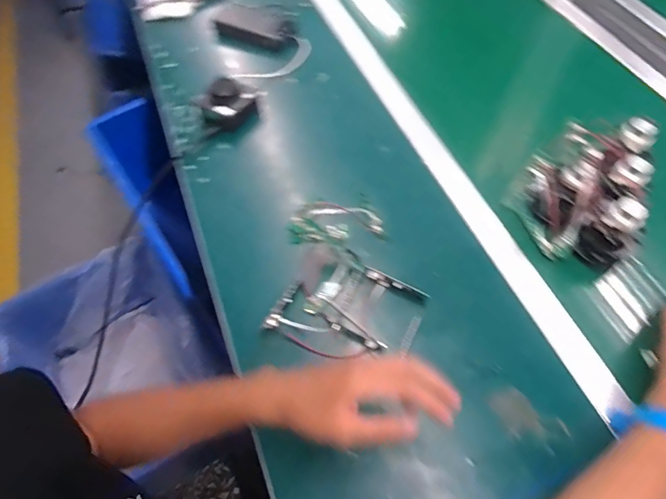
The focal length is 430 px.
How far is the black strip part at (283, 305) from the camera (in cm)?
51.6
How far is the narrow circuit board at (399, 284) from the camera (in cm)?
53.4
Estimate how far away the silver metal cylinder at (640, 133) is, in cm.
58.3
